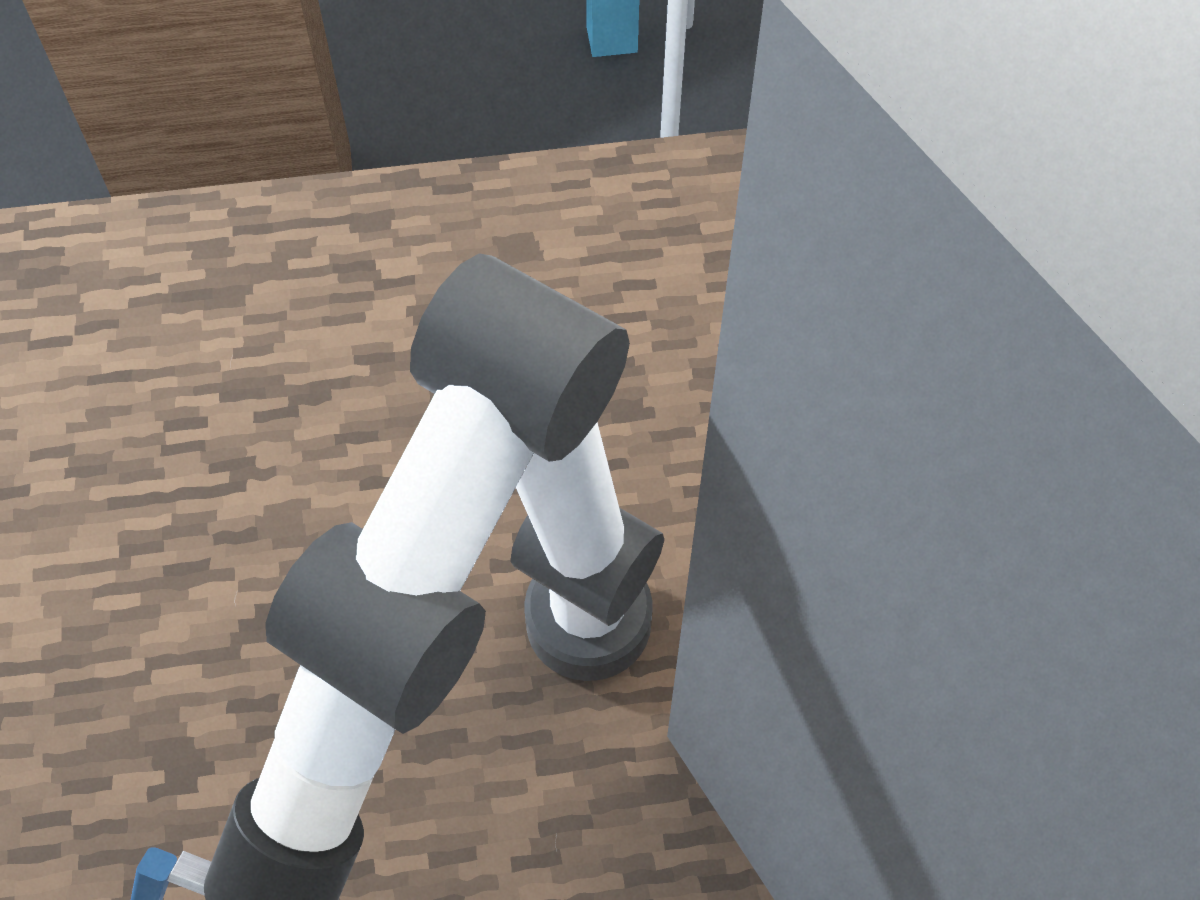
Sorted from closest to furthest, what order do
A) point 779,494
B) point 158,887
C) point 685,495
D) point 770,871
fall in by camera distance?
point 779,494 → point 158,887 → point 770,871 → point 685,495

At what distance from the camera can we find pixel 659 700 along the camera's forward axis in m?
0.955

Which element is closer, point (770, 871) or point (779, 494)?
point (779, 494)

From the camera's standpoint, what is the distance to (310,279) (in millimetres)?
1127

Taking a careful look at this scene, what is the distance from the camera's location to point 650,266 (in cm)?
113.4

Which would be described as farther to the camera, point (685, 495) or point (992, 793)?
point (685, 495)

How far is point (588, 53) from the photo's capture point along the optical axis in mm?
2509

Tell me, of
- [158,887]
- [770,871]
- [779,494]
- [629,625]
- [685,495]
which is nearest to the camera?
[779,494]

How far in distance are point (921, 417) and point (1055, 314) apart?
88 mm

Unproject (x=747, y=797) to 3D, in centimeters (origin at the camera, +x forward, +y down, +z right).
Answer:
(83.0, 20.1, 8.6)

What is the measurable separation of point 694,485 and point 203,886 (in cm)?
47.5

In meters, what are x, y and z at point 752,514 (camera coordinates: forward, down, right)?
(0.599, 0.027, 0.064)

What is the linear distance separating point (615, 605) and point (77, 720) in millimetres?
376

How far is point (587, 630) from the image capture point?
0.929 metres

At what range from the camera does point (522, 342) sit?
23.17 inches

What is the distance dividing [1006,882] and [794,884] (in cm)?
30.3

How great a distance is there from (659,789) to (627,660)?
0.086 m

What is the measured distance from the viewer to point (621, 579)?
0.842 m

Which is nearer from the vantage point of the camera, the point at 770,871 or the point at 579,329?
the point at 579,329

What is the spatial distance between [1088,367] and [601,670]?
633mm

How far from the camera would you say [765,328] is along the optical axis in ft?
1.637

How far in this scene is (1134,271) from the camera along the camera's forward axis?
1.128ft

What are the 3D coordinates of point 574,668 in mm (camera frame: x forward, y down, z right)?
(941, 144, -17)
